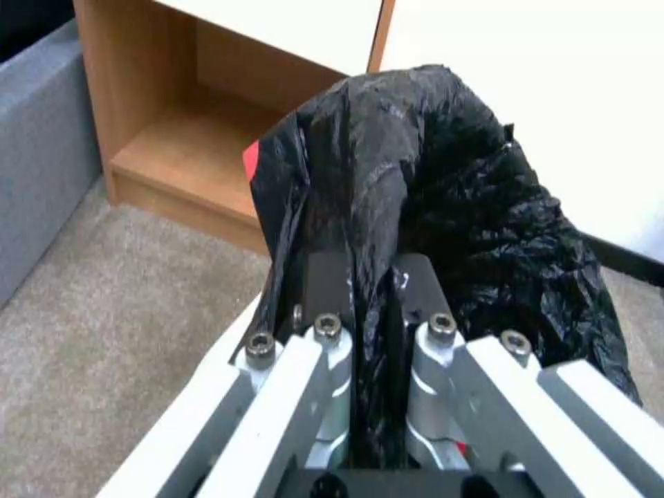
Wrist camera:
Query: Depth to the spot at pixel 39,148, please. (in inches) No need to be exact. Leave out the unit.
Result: 18
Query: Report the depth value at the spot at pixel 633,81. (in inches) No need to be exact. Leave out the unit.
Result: 26
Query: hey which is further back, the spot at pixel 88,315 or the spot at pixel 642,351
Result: spot at pixel 642,351
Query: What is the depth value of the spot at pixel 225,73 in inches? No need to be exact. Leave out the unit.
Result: 30
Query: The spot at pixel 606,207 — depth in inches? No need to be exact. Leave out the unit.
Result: 31
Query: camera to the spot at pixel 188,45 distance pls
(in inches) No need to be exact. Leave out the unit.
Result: 28
